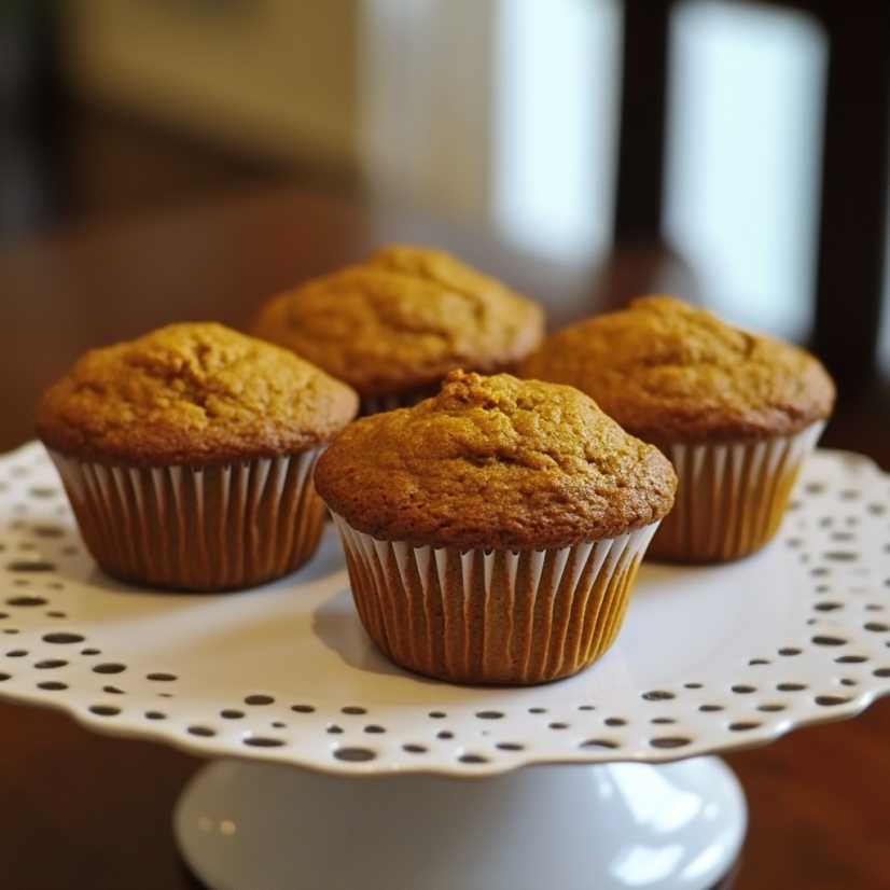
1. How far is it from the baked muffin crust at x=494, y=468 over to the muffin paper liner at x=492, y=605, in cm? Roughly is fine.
3cm
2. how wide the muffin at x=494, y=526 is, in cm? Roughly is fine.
7cm
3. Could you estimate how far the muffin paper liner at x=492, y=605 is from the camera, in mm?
553mm
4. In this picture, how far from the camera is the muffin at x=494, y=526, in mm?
537mm
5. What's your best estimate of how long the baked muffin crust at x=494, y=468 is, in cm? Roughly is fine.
8cm
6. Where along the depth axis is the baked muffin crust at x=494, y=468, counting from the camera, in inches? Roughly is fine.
21in
